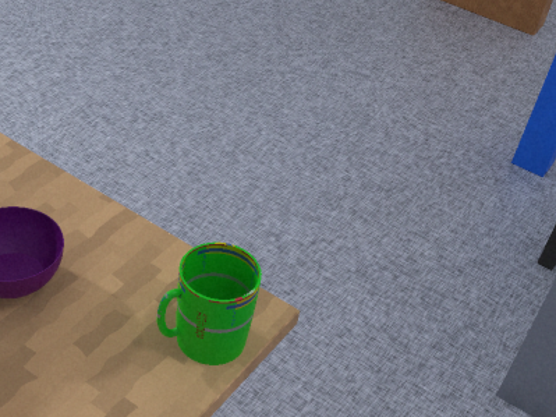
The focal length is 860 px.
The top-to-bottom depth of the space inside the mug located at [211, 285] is 11.5 cm.
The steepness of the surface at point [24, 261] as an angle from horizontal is 2 degrees.
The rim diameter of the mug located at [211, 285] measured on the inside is 9.1 cm.
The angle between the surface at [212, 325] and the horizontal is 88 degrees.
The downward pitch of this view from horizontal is 41 degrees.
